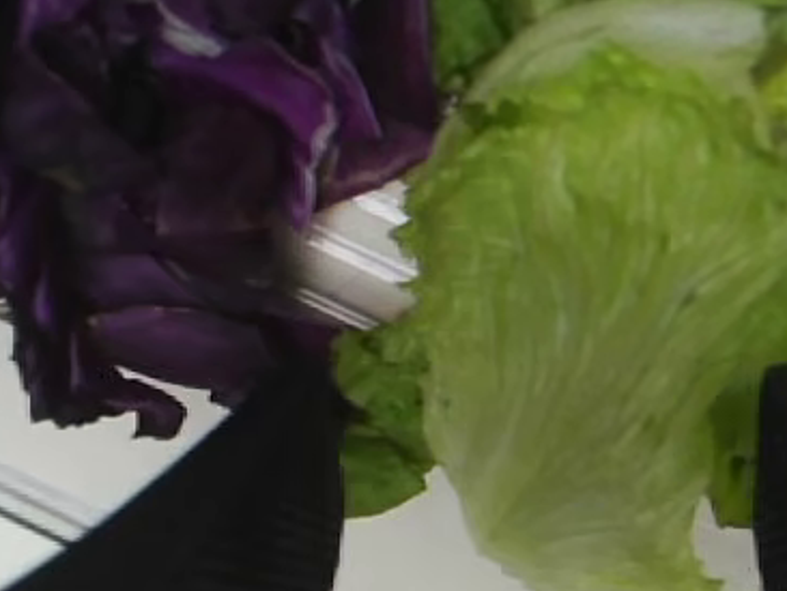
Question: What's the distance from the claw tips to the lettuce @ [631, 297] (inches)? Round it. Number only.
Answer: 1

